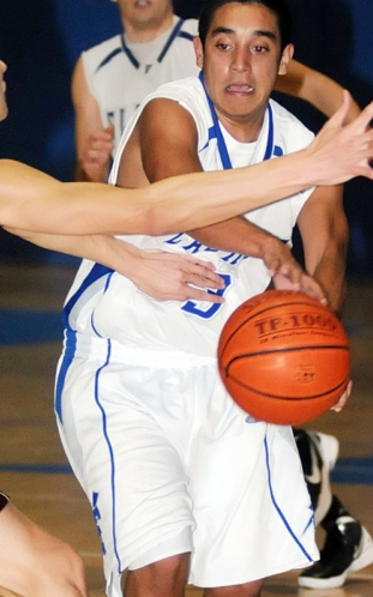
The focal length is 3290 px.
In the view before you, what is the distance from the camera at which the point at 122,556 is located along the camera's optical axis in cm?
677

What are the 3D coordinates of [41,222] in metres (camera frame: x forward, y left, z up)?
(5.86, 0.26, 0.14)

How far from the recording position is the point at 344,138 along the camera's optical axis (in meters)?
5.79

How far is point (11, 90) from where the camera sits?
85.1 ft

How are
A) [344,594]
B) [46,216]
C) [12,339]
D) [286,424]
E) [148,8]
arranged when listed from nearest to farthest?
[46,216] < [286,424] < [344,594] < [148,8] < [12,339]

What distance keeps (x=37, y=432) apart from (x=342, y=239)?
753 cm

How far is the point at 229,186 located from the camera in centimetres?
594

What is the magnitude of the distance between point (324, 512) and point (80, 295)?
3.21 meters

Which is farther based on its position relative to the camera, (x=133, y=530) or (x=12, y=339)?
(x=12, y=339)

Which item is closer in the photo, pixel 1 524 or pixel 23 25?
pixel 1 524

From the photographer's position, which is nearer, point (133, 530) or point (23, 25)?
point (133, 530)

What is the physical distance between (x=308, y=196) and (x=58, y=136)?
60.4 ft

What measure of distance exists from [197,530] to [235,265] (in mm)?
683

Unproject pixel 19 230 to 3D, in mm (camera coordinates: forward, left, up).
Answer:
(6107, 309, 126)

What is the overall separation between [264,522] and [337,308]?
62 cm

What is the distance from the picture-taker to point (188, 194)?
19.6 ft

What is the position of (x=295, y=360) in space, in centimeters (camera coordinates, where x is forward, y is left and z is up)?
(673, -22, -13)

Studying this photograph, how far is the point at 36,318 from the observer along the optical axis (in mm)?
21752

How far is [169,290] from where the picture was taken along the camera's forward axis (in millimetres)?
6524

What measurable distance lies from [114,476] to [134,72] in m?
5.92

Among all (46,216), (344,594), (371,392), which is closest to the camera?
(46,216)

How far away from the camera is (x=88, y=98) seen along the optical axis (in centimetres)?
1287

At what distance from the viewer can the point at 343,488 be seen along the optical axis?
12.9m
